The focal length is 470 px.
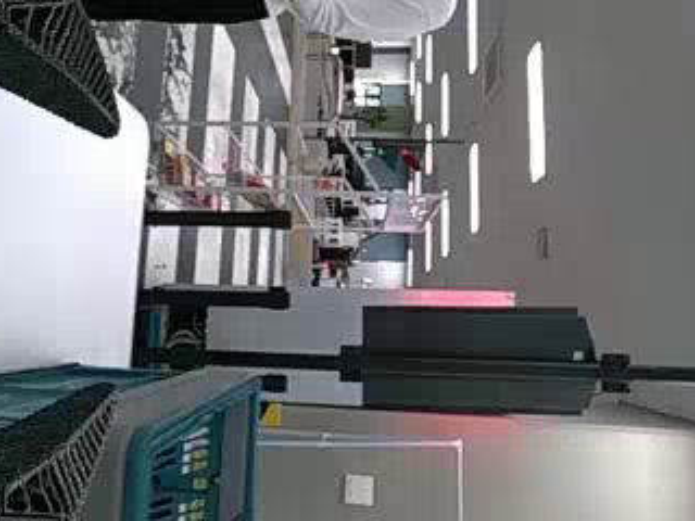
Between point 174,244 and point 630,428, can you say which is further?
point 174,244

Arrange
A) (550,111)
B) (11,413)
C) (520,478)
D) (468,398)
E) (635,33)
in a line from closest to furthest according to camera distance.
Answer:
(11,413), (468,398), (520,478), (635,33), (550,111)

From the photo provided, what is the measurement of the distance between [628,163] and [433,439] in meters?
2.18

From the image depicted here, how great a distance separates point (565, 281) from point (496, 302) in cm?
177.3

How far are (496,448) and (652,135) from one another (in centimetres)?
207.1

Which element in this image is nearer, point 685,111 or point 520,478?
point 520,478

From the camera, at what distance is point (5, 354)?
43.9cm

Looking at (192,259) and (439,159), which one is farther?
(439,159)

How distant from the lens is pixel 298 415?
2217 mm

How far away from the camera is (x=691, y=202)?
2529mm

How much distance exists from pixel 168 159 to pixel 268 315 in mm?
947

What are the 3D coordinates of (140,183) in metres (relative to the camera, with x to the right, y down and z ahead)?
(-0.342, -0.127, 0.747)

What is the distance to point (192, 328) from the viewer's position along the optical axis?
2.35 meters

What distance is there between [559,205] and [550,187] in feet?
0.93

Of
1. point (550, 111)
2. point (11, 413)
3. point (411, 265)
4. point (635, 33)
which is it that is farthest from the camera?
point (411, 265)

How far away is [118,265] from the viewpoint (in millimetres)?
669

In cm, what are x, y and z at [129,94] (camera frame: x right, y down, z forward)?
(-108.4, -82.5, 223.8)

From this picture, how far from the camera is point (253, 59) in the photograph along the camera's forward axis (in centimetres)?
474.9

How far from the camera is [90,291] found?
23.41 inches

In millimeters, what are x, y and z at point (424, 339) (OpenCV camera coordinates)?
(240, 252, 1517)

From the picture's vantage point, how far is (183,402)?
0.34 meters

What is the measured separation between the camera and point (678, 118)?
268.9 cm

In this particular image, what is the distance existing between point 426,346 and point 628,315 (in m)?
2.02
